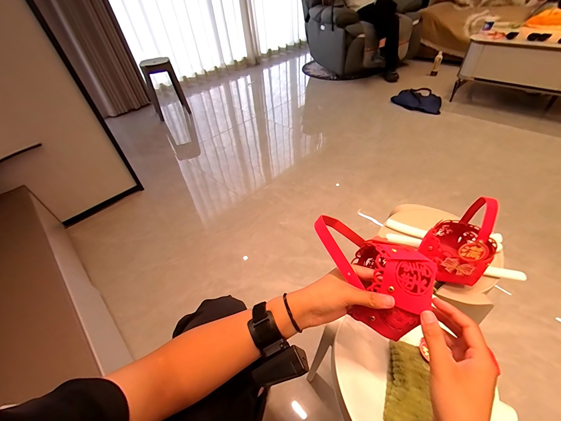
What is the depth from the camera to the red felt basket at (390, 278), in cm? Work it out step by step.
Opposite edges: (314, 227), (435, 275)
Real size across the view ~ 18.7 cm
Size in pixels = sqrt((435 - 314)**2 + (275 - 227)**2) = 130 px
Focal length ~ 250 px
Depth = focal length * real size / size in pixels = 250 * 18.7 / 130 = 36.0 cm
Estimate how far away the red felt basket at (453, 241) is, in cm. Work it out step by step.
Opposite edges: (472, 203), (472, 285)
Real size across the view ~ 15.8 cm
Size in pixels = 285 - 203 = 82 px
Depth = focal length * real size / size in pixels = 250 * 15.8 / 82 = 48.2 cm
